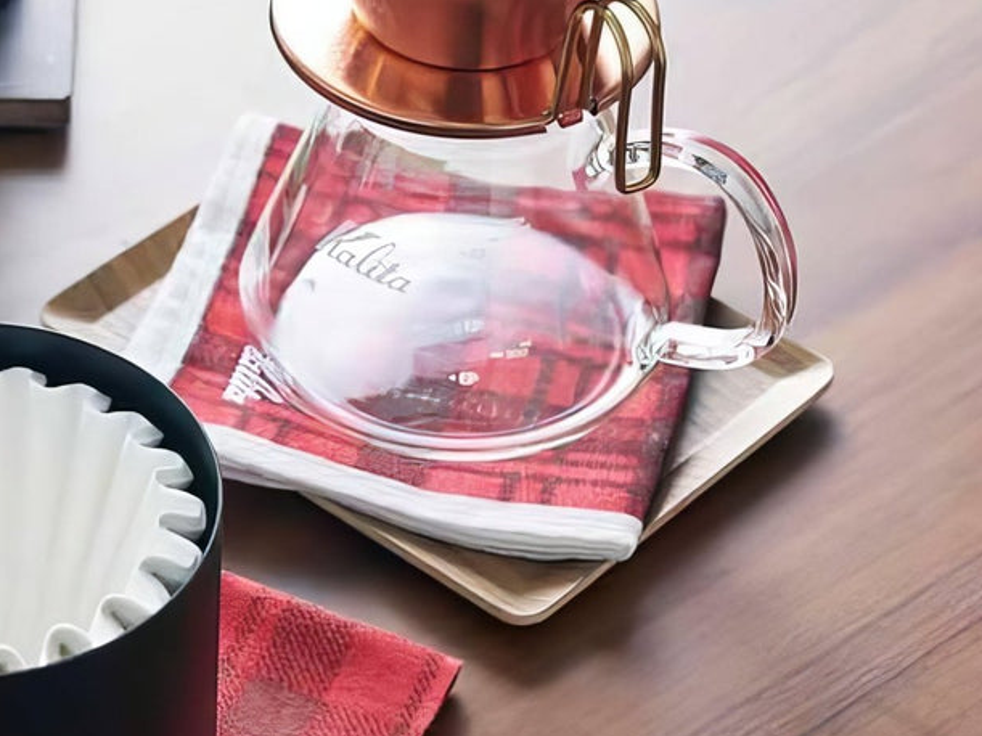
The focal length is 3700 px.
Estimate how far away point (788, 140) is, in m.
1.06
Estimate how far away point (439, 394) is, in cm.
95.8
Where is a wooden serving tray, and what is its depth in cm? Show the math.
Position in the image: (473, 569)
Endpoints: (42, 317), (732, 470)
Span in the image = √((732 - 42)² + (470 - 317)²) = 707 px
Physical span ≈ 18.4 cm
Depth = focal length × physical span / span in the image = 3700 × 18.4 / 707 = 96.3 cm
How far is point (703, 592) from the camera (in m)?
0.93
